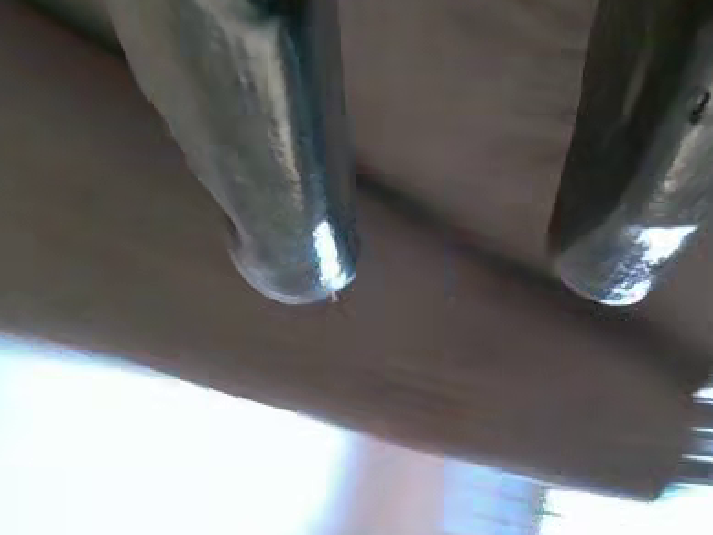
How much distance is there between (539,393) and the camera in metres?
0.826

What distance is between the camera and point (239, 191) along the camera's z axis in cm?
7.3

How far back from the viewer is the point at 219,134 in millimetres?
66

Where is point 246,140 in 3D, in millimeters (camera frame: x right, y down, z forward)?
(-9, -11, 65)

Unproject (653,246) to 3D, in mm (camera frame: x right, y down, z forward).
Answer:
(32, -2, 75)

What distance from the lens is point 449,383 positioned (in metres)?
0.794

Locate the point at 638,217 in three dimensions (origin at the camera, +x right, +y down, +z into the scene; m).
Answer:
(0.029, -0.005, 0.072)

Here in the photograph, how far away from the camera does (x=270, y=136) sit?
0.064 m

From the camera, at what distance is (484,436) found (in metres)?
0.821

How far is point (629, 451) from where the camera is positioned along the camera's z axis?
92.1cm

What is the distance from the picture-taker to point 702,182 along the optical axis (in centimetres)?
6.5

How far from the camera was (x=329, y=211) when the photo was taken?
0.077 meters

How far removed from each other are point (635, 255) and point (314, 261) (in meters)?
0.036
